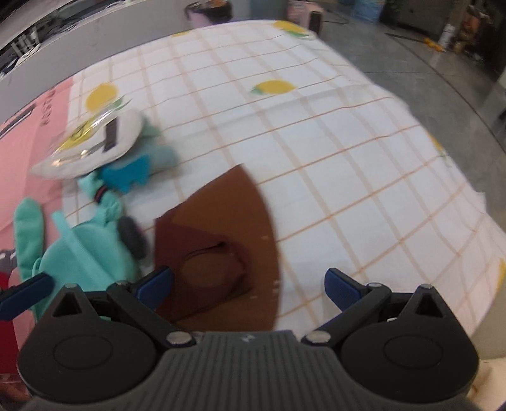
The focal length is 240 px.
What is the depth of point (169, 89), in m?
0.231
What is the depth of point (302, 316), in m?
0.140
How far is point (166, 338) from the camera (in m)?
0.061
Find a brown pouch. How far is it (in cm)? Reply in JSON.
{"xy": [221, 237], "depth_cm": 15.6}
